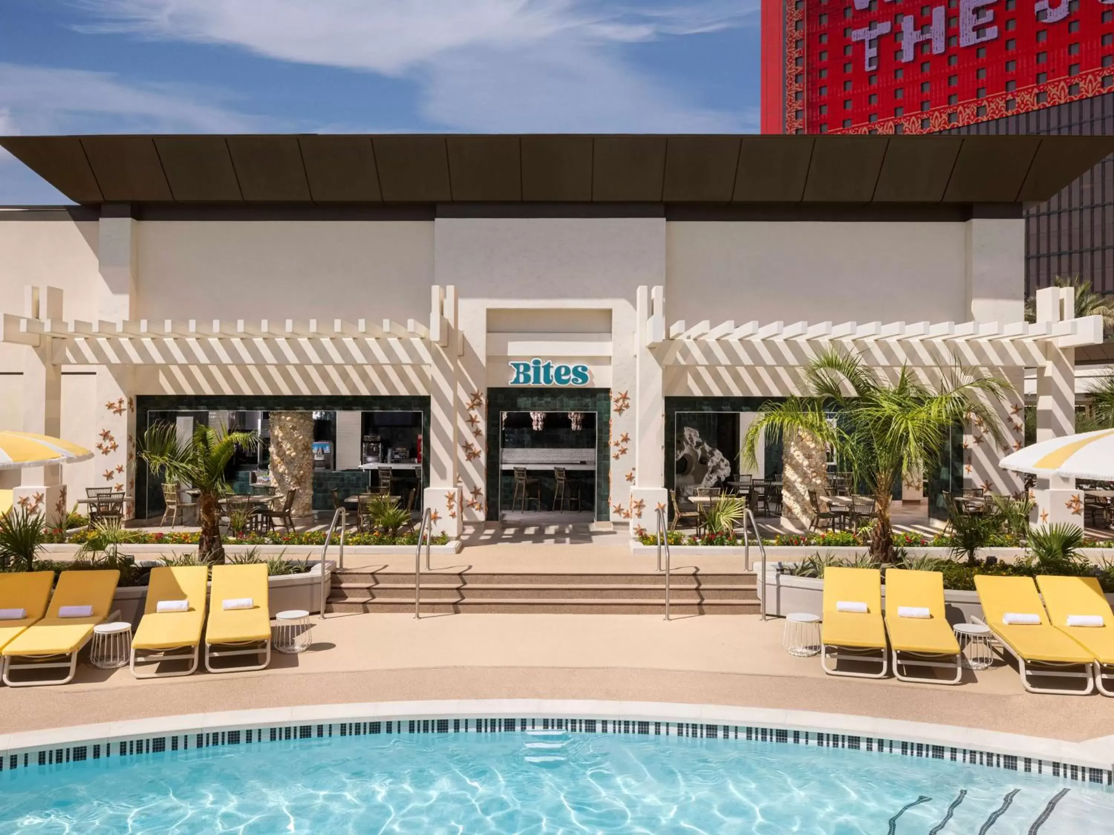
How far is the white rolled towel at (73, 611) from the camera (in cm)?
935.2
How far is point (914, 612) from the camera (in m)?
9.328
